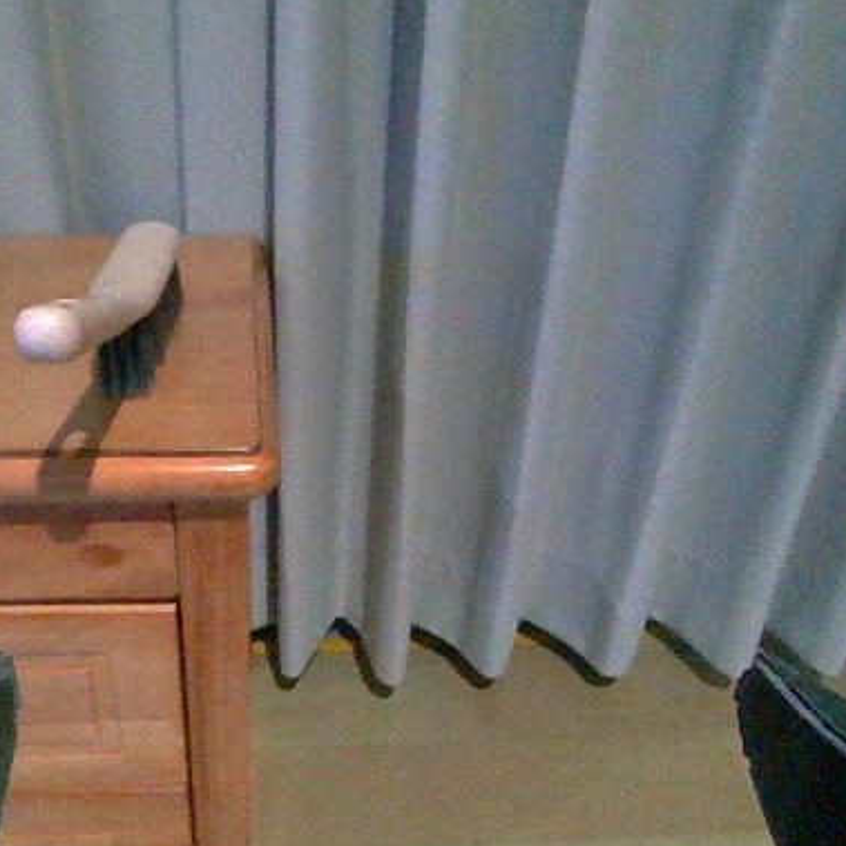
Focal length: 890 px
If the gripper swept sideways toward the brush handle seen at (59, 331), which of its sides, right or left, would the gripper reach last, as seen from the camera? left
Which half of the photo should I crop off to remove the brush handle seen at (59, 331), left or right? left
